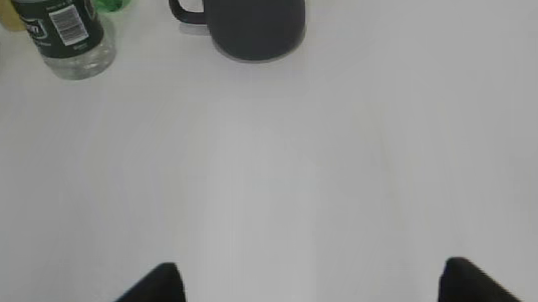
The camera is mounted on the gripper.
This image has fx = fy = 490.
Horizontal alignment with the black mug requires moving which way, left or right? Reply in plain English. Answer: The black mug? left.
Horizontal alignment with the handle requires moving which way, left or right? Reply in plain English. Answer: The handle? left.
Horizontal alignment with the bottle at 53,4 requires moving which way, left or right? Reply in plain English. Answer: The bottle at 53,4? left.
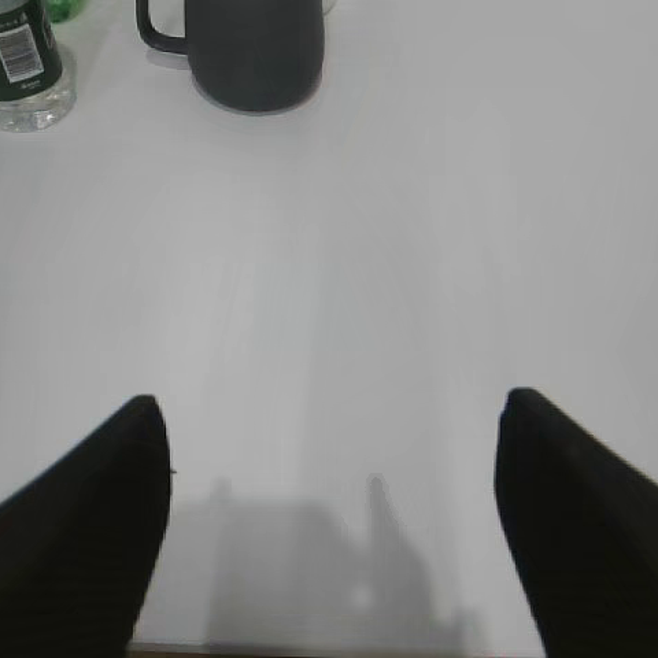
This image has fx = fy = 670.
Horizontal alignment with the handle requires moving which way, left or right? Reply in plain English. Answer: The handle? left.
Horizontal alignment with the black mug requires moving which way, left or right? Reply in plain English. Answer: The black mug? left.
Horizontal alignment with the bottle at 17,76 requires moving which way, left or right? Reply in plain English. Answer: The bottle at 17,76? left.
